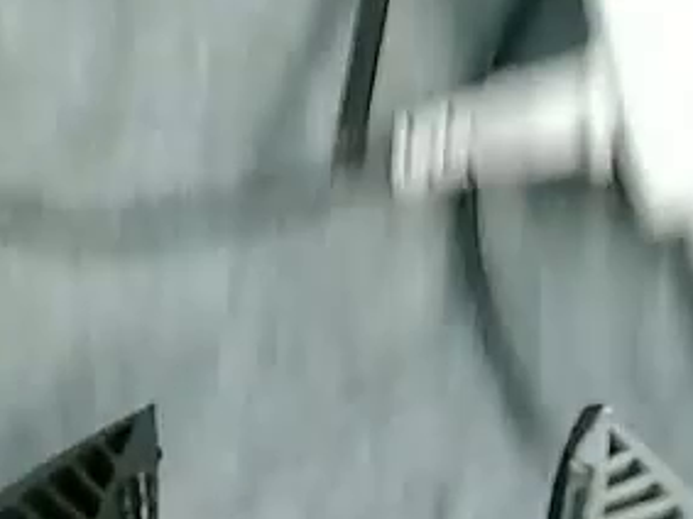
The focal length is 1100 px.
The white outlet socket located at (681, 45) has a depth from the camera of 20.6 centimeters.
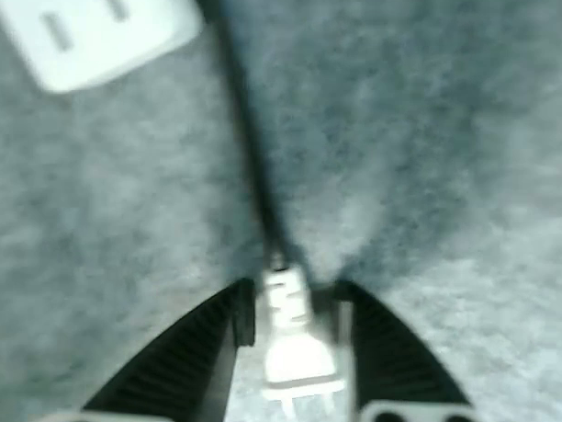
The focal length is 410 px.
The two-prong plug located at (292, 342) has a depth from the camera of 11.3 centimeters.
